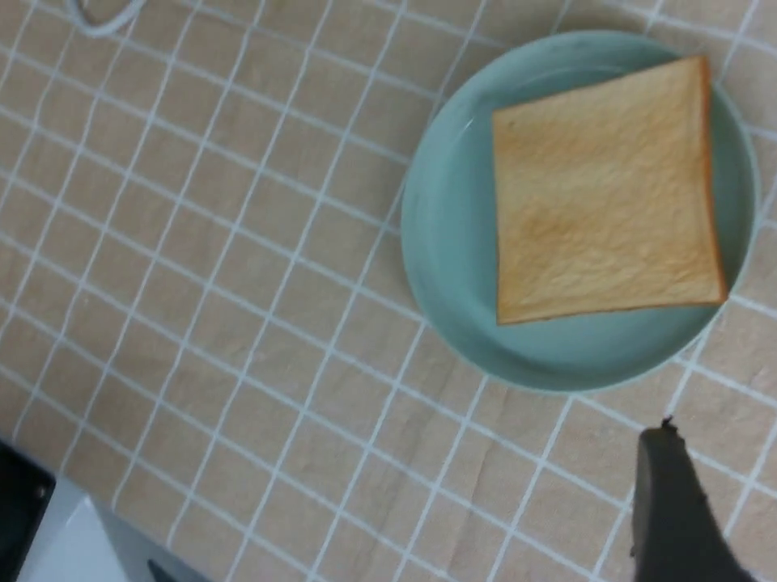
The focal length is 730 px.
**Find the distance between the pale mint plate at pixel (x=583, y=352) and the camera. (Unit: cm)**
About 38.8 centimeters

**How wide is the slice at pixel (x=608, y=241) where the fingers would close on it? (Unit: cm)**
About 10.6 centimeters

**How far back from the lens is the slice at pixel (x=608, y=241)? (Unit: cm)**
About 35.4 centimeters

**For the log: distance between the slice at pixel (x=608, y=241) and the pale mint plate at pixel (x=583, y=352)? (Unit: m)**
About 0.066 meters

